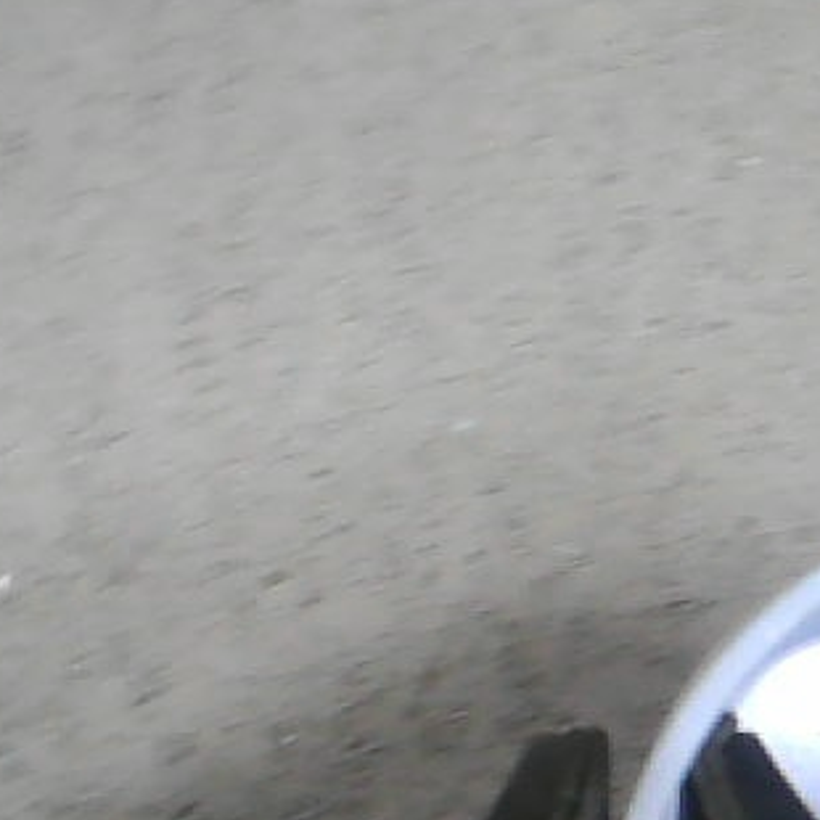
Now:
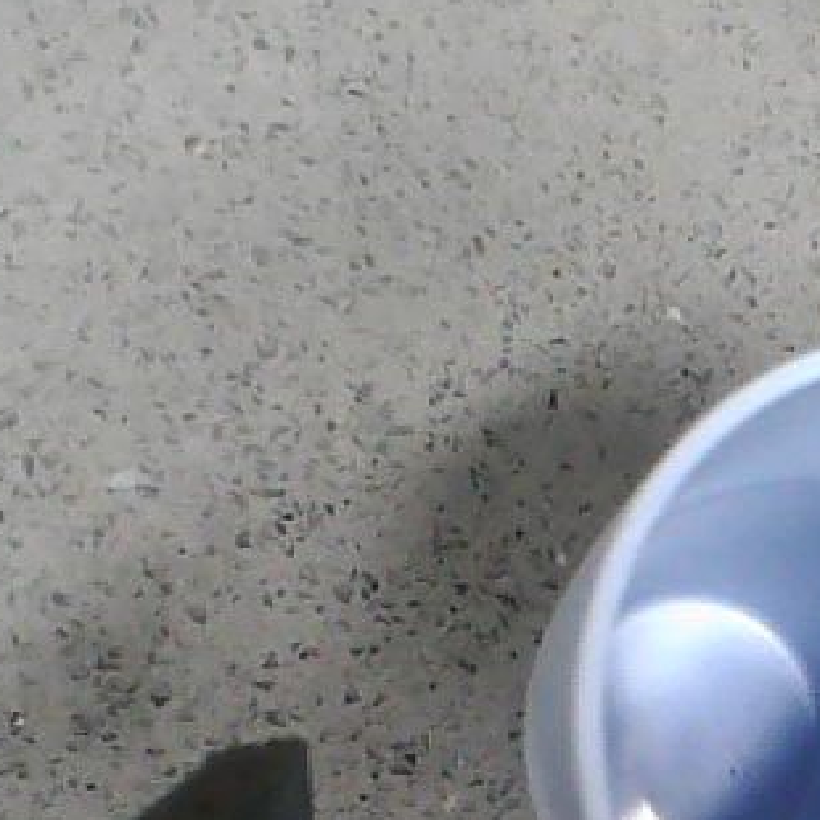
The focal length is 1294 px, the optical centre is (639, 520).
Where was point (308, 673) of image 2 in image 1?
hidden
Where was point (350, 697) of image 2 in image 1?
hidden
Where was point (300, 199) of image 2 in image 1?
[710, 378]
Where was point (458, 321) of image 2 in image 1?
[812, 488]
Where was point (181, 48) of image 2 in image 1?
[643, 259]
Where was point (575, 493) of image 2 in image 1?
out of view
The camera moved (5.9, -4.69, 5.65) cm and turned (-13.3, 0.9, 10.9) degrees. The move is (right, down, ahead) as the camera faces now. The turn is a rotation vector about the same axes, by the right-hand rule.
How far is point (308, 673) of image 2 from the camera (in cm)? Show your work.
In image 1: hidden, so can't triangulate
Depth ≈ 21.7 cm
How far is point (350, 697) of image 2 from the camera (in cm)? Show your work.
In image 1: hidden, so can't triangulate
Depth ≈ 21.7 cm
